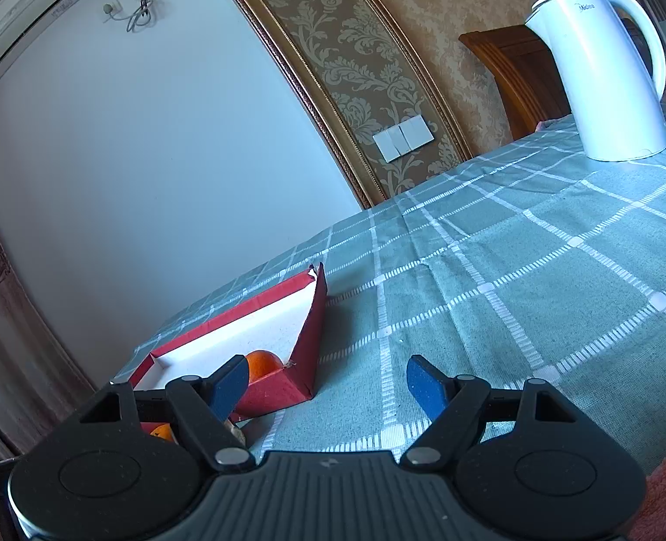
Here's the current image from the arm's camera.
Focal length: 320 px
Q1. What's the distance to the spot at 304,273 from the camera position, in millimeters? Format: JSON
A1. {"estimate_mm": 393}

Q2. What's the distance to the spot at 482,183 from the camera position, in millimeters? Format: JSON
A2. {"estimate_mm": 456}

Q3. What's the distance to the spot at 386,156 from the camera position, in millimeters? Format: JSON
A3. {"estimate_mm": 887}

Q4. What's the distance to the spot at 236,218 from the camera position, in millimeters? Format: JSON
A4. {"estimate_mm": 940}

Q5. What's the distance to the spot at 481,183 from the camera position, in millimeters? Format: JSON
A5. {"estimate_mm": 455}

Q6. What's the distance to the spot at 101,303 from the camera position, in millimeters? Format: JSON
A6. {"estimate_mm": 936}

